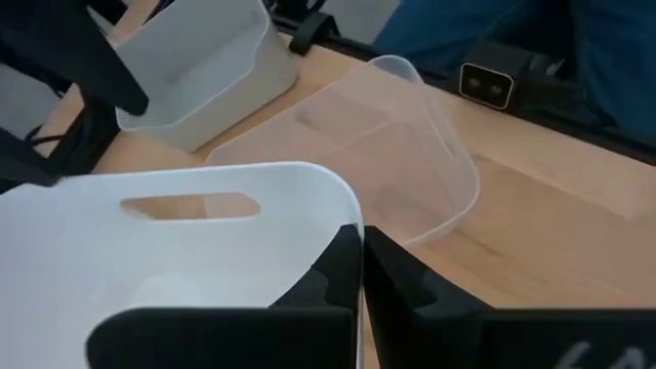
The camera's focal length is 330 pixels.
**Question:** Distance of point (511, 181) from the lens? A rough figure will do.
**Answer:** Maybe 274 mm.

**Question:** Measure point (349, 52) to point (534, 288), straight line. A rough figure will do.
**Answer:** Best guess: 296 mm.

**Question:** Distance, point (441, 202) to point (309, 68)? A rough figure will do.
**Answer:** Just about 222 mm.

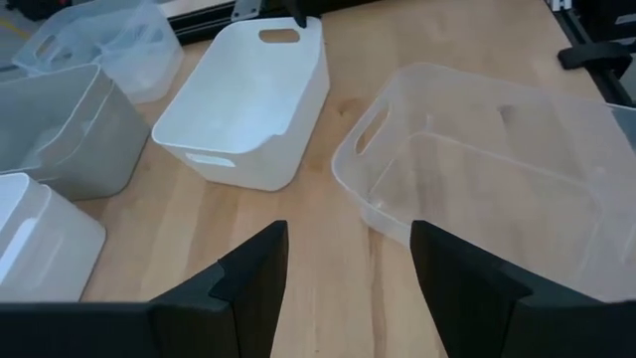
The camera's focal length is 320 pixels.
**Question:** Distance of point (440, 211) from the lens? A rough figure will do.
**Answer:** Maybe 292 mm.

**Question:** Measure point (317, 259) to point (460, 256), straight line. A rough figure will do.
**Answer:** Best guess: 230 mm.

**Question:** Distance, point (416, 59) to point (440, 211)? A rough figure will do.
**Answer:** Just about 213 mm.

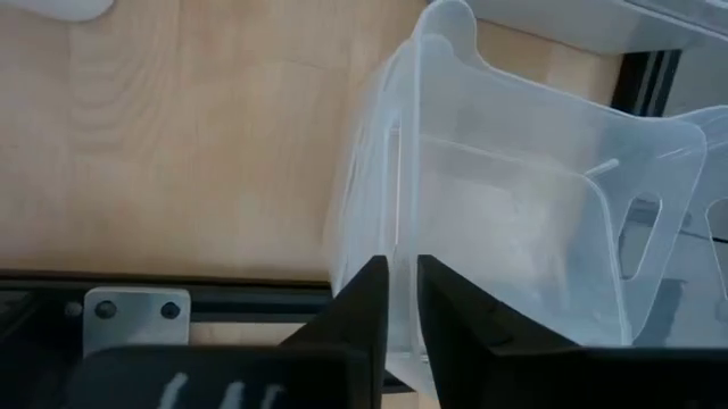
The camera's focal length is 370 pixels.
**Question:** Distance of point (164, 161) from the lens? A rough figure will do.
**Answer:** Maybe 199 mm.

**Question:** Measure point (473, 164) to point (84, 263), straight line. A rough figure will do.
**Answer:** Best guess: 235 mm.

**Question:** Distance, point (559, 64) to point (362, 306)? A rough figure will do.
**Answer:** Just about 257 mm.

